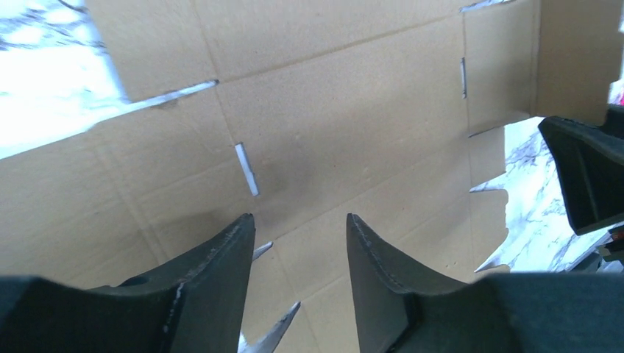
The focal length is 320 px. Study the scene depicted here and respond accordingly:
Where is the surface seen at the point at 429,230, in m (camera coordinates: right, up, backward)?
(0.092, -0.040, -0.257)

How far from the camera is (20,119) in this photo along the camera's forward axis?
0.12 m

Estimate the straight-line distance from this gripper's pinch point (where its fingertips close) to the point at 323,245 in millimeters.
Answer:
63

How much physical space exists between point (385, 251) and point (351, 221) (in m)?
0.03

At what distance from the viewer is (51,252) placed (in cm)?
13.3

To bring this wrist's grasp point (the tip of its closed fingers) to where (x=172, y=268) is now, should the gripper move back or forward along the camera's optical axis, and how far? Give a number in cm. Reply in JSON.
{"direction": "back", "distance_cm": 6.5}

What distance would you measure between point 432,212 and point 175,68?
0.676 feet

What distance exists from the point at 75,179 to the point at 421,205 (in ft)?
0.70

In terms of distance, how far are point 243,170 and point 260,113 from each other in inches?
1.21

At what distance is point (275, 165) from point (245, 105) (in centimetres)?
3.6

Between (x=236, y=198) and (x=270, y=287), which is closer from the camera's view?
(x=236, y=198)

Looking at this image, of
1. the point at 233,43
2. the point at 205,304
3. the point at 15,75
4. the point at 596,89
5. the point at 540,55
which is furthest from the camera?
the point at 540,55

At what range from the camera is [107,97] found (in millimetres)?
131

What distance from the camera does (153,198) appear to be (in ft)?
0.49

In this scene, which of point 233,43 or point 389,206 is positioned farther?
point 389,206

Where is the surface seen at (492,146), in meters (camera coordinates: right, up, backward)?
(0.154, 0.029, -0.275)

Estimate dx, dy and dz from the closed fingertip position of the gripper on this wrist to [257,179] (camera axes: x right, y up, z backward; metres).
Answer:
(-0.024, 0.019, -0.023)

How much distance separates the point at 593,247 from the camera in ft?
1.53

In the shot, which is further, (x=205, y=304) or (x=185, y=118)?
(x=185, y=118)

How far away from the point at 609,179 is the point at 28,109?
29.5 cm

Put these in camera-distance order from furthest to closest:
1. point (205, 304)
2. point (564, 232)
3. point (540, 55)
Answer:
point (564, 232)
point (540, 55)
point (205, 304)

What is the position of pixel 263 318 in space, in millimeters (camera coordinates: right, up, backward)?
(-32, -85, -195)

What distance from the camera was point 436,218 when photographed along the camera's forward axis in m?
0.26

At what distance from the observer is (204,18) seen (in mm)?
142

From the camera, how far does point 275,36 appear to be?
0.16 metres

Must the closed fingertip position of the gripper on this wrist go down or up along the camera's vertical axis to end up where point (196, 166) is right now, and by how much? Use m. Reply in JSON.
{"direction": "up", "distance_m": 0.026}

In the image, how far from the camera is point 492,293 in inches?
1.38
